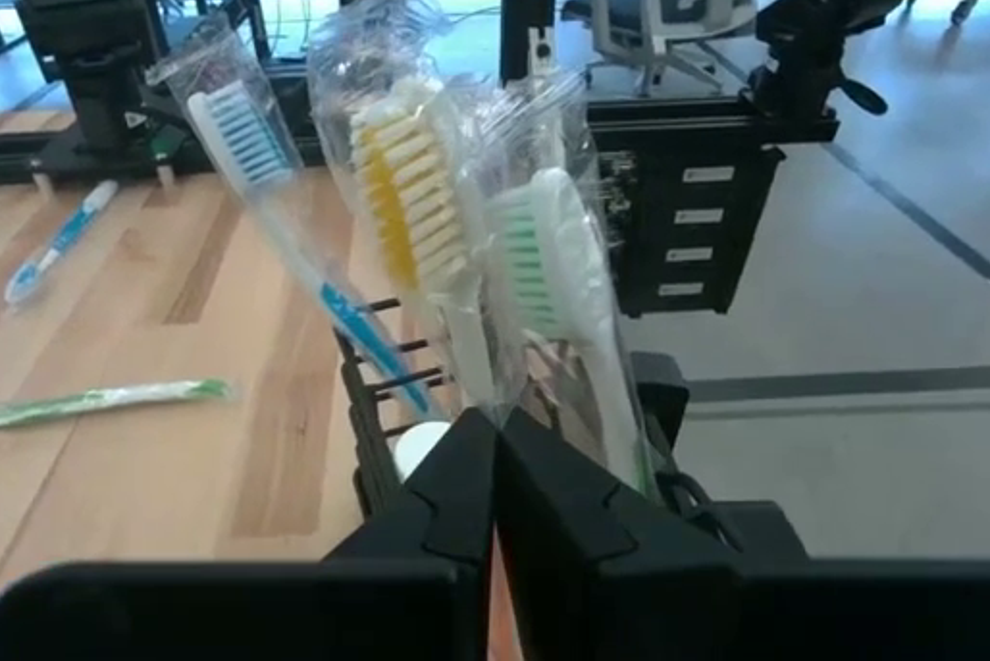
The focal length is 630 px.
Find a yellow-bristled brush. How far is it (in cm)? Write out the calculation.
Position in the image: (428, 218)
Endpoints: (381, 258), (480, 232)
Apparent size = sqrt((480 - 381)**2 + (258 - 232)**2) = 102 px
Real size ~ 1.9 cm
Depth = focal length * real size / apparent size = 630 * 1.9 / 102 = 11.7 cm
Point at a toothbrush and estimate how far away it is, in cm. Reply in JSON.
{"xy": [26, 282], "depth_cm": 40.7}
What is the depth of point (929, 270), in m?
1.849
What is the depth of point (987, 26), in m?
3.732
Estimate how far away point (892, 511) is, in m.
1.222
